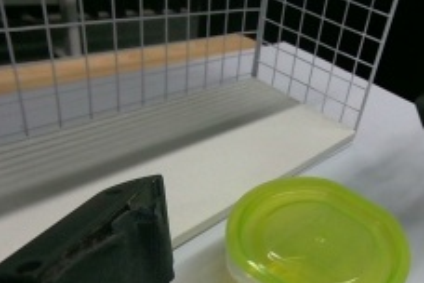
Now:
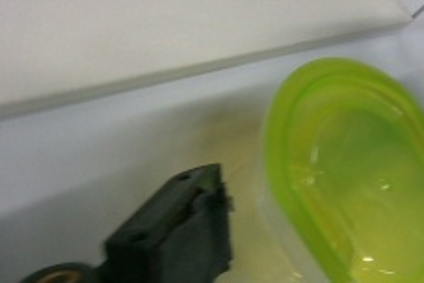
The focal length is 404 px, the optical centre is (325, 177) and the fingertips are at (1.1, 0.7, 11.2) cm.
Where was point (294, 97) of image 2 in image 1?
[239, 218]
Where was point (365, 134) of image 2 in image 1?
[303, 217]
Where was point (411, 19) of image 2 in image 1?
[355, 131]
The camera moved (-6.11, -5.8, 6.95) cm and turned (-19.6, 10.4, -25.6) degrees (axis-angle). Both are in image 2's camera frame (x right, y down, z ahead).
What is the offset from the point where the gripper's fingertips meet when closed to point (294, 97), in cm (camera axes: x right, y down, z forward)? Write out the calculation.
Same point in image 1: (239, 218)
Lens distortion: small
Corrected for the turn = (239, 218) rotated by (19.6, -10.4, 25.6) degrees = (177, 16)
Disparity in x = 177 - 294 = -117 px
Pixels from centre = 177 - 325 = -148 px
Depth = (focal length · move right - pixels from centre · move ahead) / disparity = (404 · (-6.11) - (-148) · 6.95) / (-117) = (-2468.44 - (-1028.6)) / (-117) = -1439.84 / (-117) = 12.3 cm
Right of the camera = (x - centre x) · depth / focal length = (294 - 325) · 12.3 / 404 = -0.9 cm
Down from the camera = (y - centre y) · depth / focal length = (97 - 177) · 12.3 / 404 = -2.4 cm
Offset = (right, down, depth) - fingertips = (-0.9, -2.4, 12.3) - (1.1, 0.7, 11.2) = (-2.0, -3.1, 1.1) cm
If I closed now, would that point be between the fingertips? no
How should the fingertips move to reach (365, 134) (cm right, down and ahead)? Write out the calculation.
Same point in image 1: (303, 217)
Lens distortion: small
Corrected for the turn = (303, 217) rotated by (19.6, -10.4, 25.6) degrees = (244, 49)
Disparity in x = 244 - 365 = -121 px
Pixels from centre = 244 - 325 = -81 px
Depth = (focal length · move right - pixels from centre · move ahead) / disparity = (404 · (-6.11) - (-81) · 6.95) / (-121) = (-2468.44 - (-562.95)) / (-121) = -1905.49 / (-121) = 15.7 cm
Right of the camera = (x - centre x) · depth / focal length = (365 - 325) · 15.7 / 404 = 1.6 cm
Down from the camera = (y - centre y) · depth / focal length = (134 - 177) · 15.7 / 404 = -1.7 cm
Offset = (right, down, depth) - fingertips = (1.6, -1.7, 15.7) - (1.1, 0.7, 11.2) = (0.5, -2.4, 4.5) cm
If I closed now, would that point be between the fingertips? no
